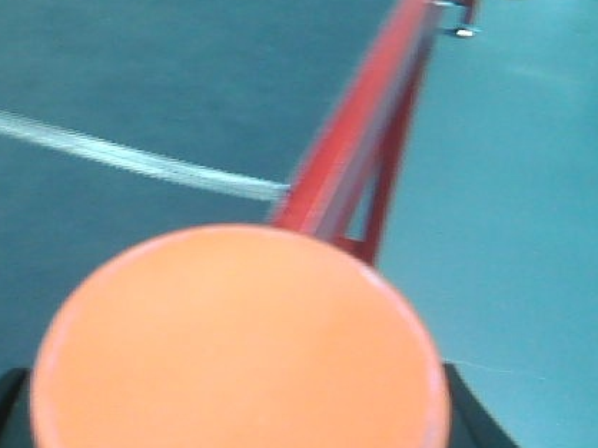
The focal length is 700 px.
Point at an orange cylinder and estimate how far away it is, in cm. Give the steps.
Position in the image: (241, 400)
Edges: (32, 405), (448, 405)
Size in pixels = 448 - 32 = 416 px
Actual size ~ 4.9 cm
Depth = focal length * actual size / size in pixels = 700 * 4.9 / 416 = 8.2 cm
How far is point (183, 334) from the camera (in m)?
0.09
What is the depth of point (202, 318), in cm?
9.4
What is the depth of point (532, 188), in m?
1.85
